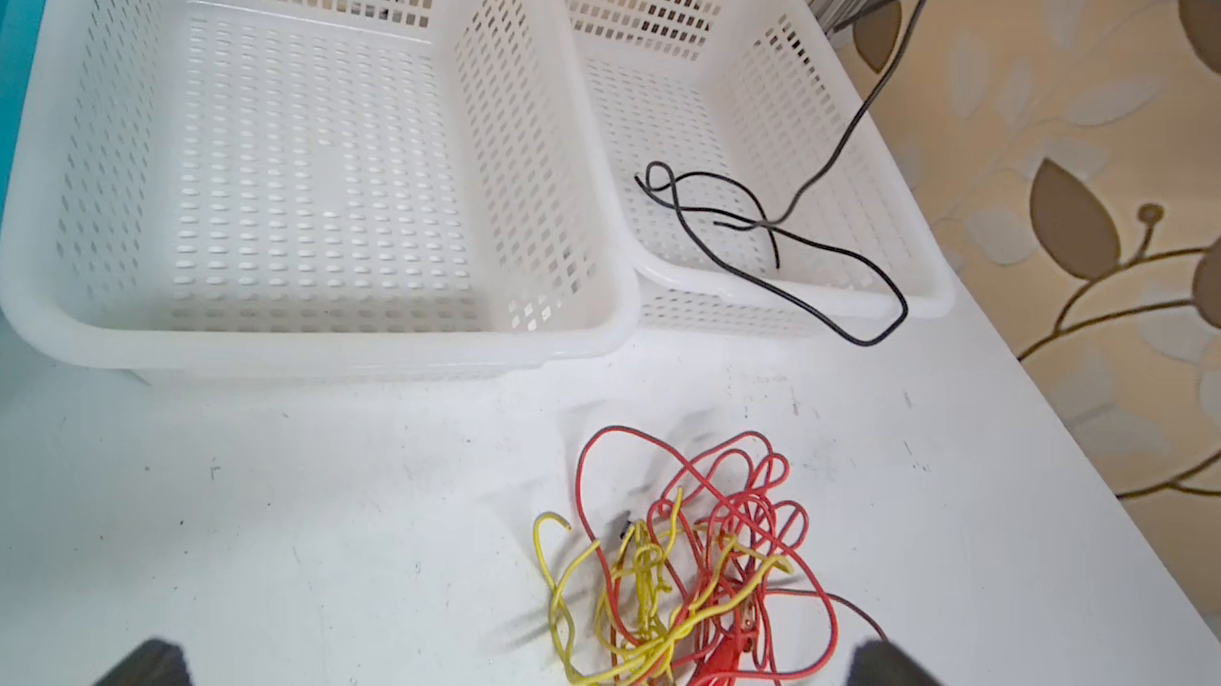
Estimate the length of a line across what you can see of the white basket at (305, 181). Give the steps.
Physical span ≈ 25.8 cm
Edge pixels: (33, 72), (598, 169)
Span in the image = √((598 − 33)² + (169 − 72)²) = 573 px
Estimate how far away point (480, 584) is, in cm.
33.7
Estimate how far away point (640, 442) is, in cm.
41.4
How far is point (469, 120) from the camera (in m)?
0.479
